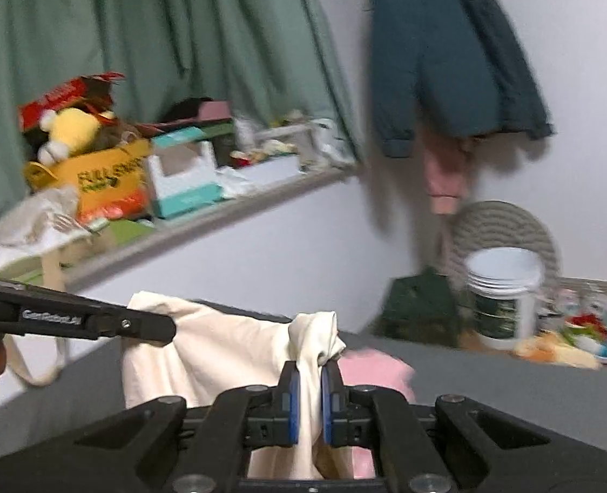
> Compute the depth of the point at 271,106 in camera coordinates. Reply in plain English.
Approximately 4.1 ft.
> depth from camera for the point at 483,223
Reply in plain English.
The point at 483,223 sits about 4.5 ft away.
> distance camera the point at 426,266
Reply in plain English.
Around 5.3 ft.
